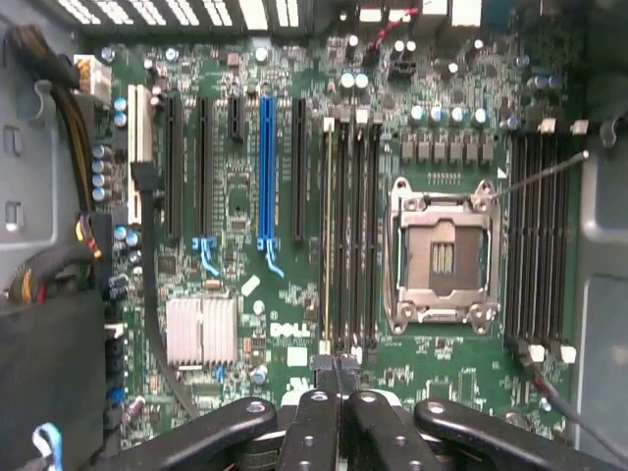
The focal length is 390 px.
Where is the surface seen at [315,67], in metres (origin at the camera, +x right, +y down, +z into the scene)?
(0.002, -0.114, 0.253)

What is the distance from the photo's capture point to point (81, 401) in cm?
21.2

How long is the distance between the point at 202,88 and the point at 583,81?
251 mm

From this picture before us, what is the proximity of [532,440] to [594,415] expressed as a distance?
216mm

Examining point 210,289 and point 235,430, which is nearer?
point 235,430

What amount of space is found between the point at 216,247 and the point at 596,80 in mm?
267

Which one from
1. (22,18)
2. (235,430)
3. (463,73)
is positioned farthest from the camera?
(463,73)

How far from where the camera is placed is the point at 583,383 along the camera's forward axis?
25.4cm

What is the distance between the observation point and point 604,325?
0.778 ft

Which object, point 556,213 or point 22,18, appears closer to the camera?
point 22,18

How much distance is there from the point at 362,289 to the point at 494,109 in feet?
0.48

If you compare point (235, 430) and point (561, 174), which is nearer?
point (235, 430)

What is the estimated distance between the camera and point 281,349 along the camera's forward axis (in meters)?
0.26

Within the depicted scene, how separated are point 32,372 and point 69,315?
1.34 inches

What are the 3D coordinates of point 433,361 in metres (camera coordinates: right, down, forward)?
(0.081, 0.082, 0.261)

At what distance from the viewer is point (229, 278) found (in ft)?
0.85

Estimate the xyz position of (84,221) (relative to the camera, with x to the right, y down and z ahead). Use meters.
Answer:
(-0.136, -0.011, 0.228)

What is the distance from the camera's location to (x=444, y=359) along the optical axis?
0.856 ft

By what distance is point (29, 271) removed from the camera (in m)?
0.19

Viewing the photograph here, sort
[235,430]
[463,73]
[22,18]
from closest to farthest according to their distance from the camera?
1. [235,430]
2. [22,18]
3. [463,73]

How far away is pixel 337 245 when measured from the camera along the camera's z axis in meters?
0.25

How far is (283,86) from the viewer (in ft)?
0.83

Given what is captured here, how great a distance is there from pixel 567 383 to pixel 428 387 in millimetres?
97
